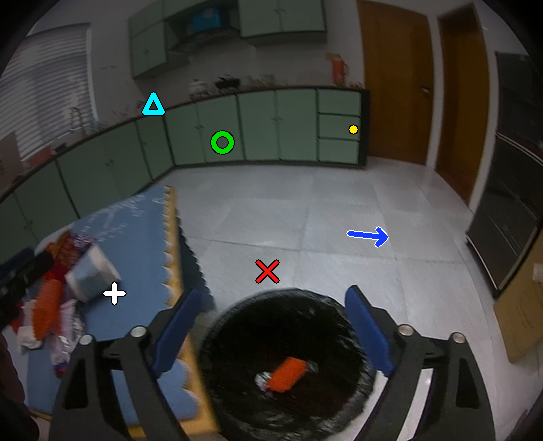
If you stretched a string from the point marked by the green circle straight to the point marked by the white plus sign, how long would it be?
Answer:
204.7 centimeters.
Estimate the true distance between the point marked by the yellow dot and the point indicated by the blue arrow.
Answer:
110.1 centimeters.
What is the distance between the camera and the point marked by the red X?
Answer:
93.1 centimeters.
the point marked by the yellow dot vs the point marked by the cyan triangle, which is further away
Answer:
The point marked by the cyan triangle.
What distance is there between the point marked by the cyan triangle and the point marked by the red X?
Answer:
289.1 centimeters.
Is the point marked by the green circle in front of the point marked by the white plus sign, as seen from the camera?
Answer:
No.
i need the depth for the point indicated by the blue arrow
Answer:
103.8 centimeters.
